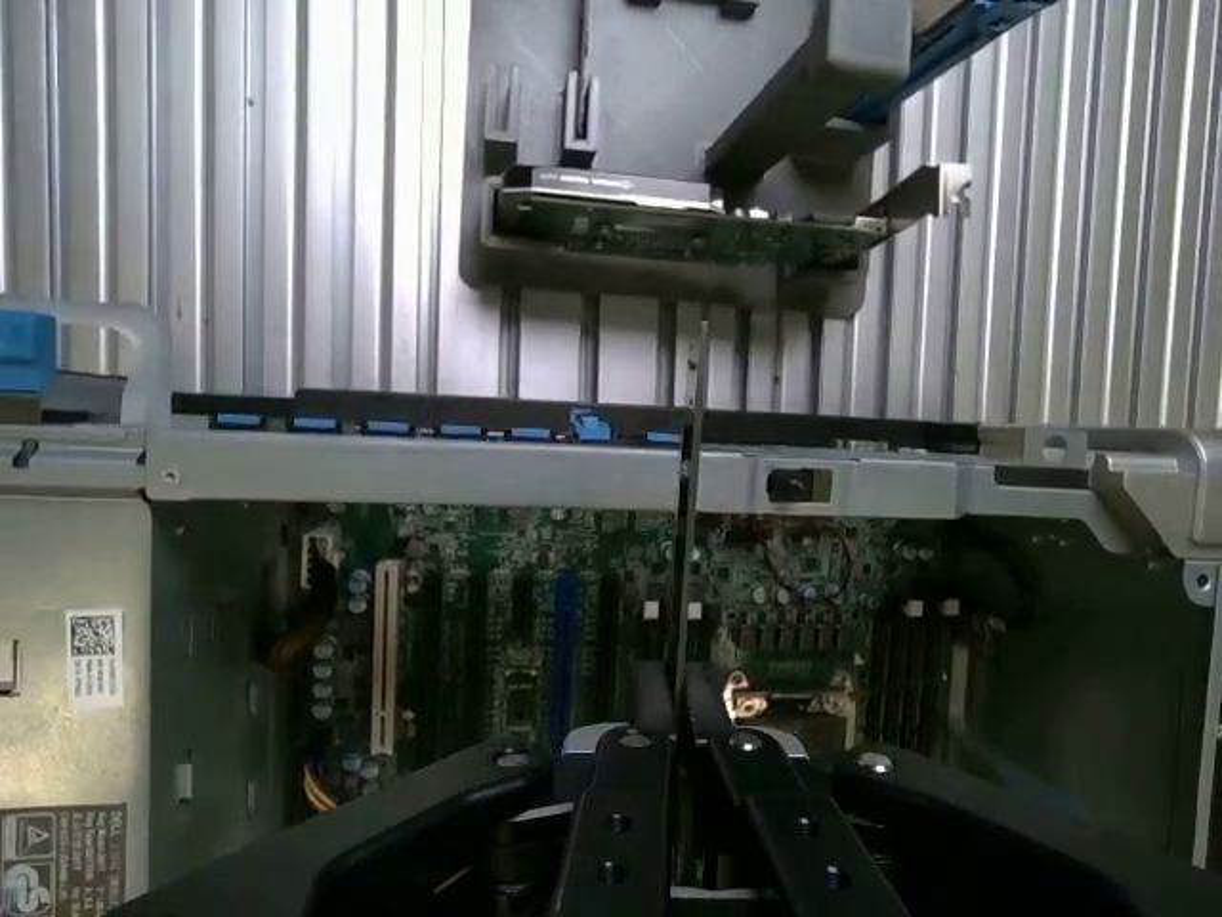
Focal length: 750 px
what length is the white sticker
a) 5.5 cm b) 2.6 cm
b) 2.6 cm
The sockets — depth?
a) 62.7 cm b) 188.6 cm c) 36.1 cm d) 108.7 cm
c) 36.1 cm
Okay, the green expansion card versus the white sticker: which one's closer to the camera?
a) the green expansion card b) the white sticker
b) the white sticker
